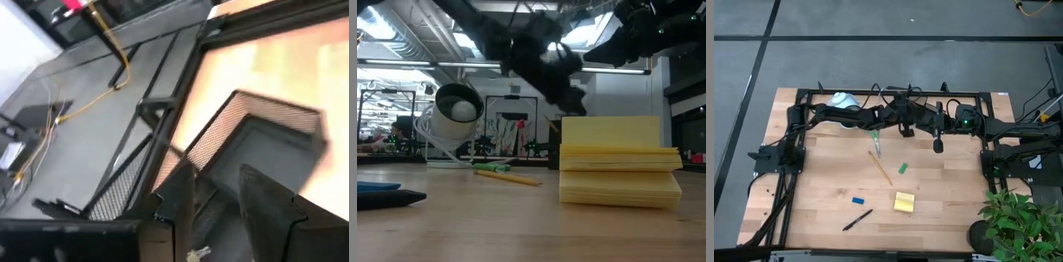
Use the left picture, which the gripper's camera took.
What's the along-axis gap between the gripper tips and the organizer at (266, 138) (cm)? -> 15.2 cm
How far to the side of the end effector does the organizer at (266, 138) lie (cm)? -> right: 6.9 cm
